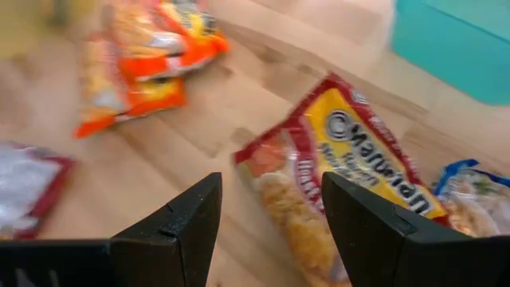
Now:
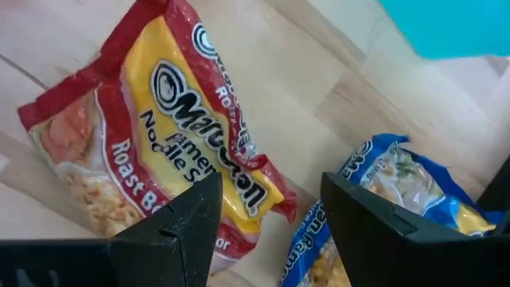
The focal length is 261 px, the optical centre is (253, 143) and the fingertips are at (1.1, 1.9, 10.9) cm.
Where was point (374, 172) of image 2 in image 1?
[449, 191]
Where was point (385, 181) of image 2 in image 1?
[462, 198]
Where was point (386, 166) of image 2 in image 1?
[461, 185]
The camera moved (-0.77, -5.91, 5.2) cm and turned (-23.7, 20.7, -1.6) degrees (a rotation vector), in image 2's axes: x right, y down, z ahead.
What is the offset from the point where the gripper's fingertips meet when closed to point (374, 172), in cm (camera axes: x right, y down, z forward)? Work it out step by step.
In image 1: (449, 191)
Lens distortion: small
With the camera's turn undone = (449, 191) rotated by (23.7, -20.7, 1.6) degrees = (329, 85)
Parallax in y = 85 - 172 = -87 px
Pixels from centre = 85 - 143 = -58 px
Depth = (focal length * move down - pixels from centre * move ahead) / parallax = (261 * (-5.91) - (-58) * 5.2) / (-87) = (-1542.51 - (-301.6)) / (-87) = -1240.91 / (-87) = 14.3 cm
Right of the camera = (x - centre x) * depth / focal length = (374 - 253) * 14.3 / 261 = 6.6 cm
Down from the camera = (y - centre y) * depth / focal length = (172 - 143) * 14.3 / 261 = 1.6 cm
Offset = (right, down, depth) - fingertips = (6.6, 1.6, 14.3) - (1.1, 1.9, 10.9) = (5.5, -0.3, 3.4) cm
Between the fingers? no
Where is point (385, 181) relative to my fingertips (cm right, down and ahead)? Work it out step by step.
In image 1: (462, 198)
Lens distortion: small
With the camera's turn undone = (462, 198) rotated by (23.7, -20.7, 1.6) degrees = (337, 91)
Parallax in y = 91 - 181 = -90 px
Pixels from centre = 91 - 143 = -52 px
Depth = (focal length * move down - pixels from centre * move ahead) / parallax = (261 * (-5.91) - (-52) * 5.2) / (-90) = (-1542.51 - (-270.4)) / (-90) = -1272.11 / (-90) = 14.1 cm
Right of the camera = (x - centre x) * depth / focal length = (385 - 253) * 14.1 / 261 = 7.1 cm
Down from the camera = (y - centre y) * depth / focal length = (181 - 143) * 14.1 / 261 = 2.1 cm
Offset = (right, down, depth) - fingertips = (7.1, 2.1, 14.1) - (1.1, 1.9, 10.9) = (6.0, 0.2, 3.2) cm
Between the fingers? no
